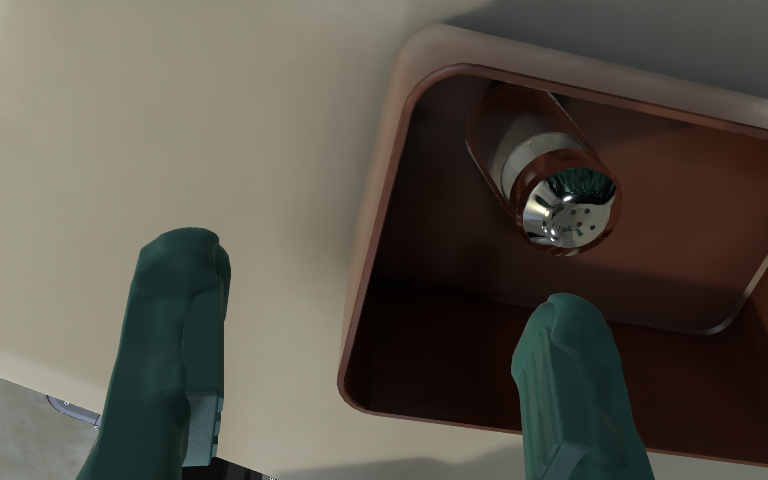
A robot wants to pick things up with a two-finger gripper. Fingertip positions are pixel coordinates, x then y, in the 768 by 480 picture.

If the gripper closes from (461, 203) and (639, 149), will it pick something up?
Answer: Yes

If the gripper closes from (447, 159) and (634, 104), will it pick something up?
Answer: No

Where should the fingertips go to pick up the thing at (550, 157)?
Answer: [[480, 223], [622, 132]]

